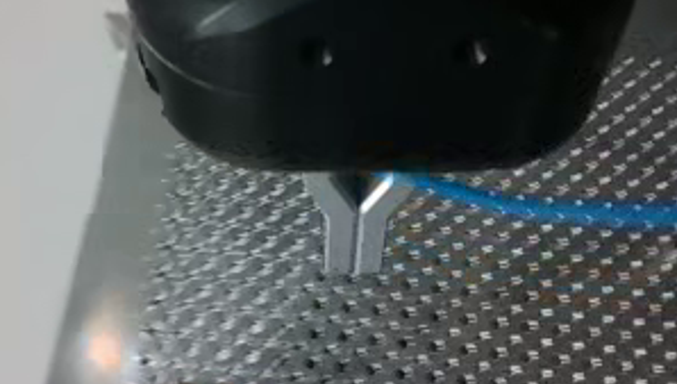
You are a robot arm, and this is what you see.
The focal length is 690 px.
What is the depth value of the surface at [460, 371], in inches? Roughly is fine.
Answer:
18
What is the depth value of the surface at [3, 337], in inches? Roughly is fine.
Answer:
18
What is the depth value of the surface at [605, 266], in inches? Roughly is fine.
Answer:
19
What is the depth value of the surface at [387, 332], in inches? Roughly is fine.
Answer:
18
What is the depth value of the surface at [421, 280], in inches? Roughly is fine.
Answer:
19
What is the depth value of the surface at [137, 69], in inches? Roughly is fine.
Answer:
21
